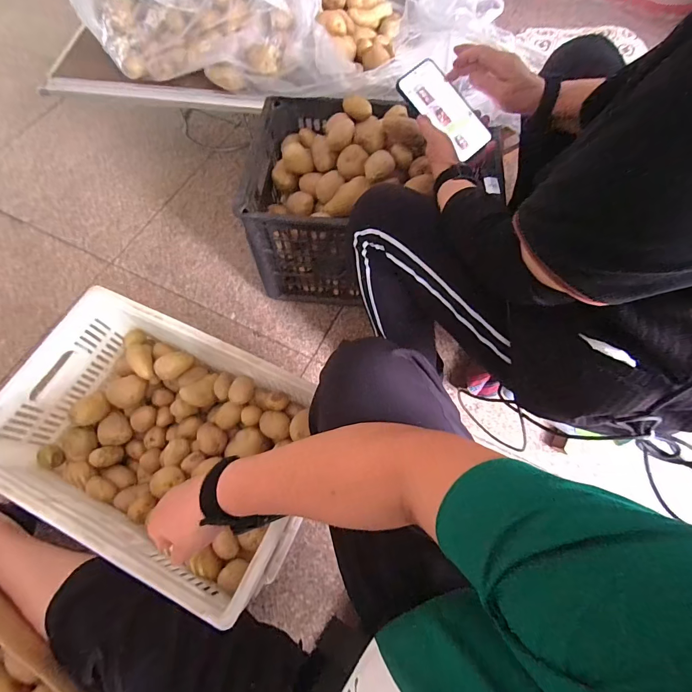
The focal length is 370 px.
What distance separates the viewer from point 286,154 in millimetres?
757

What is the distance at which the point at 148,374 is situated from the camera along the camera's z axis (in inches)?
26.90

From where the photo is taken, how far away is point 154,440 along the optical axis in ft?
2.244

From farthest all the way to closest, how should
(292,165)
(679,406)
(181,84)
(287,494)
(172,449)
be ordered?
(181,84) → (292,165) → (172,449) → (679,406) → (287,494)

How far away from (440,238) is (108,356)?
0.640 metres

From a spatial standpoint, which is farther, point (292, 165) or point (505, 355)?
point (292, 165)

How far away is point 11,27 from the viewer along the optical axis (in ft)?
4.854

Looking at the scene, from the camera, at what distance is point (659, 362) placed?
0.343 meters

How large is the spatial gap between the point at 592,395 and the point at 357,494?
0.287m

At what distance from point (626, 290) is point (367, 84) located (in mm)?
708

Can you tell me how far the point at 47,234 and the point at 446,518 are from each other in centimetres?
127.2

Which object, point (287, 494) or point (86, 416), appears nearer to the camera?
point (287, 494)

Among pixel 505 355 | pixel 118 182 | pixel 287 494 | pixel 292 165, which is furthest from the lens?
pixel 118 182

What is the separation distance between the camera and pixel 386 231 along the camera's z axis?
1.769 feet

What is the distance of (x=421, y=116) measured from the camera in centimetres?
56.4

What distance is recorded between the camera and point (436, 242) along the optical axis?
50.7 centimetres

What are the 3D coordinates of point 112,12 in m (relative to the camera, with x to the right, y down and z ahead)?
(-0.507, -0.723, 0.793)

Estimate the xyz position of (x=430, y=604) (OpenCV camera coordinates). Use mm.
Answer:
(64, 195, 276)

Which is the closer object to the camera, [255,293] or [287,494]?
[287,494]

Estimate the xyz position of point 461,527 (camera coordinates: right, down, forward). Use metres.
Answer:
(0.072, 0.113, 0.228)

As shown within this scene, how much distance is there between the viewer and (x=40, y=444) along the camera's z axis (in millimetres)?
635

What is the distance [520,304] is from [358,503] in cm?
31.4

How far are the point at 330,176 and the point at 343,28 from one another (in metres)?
0.385
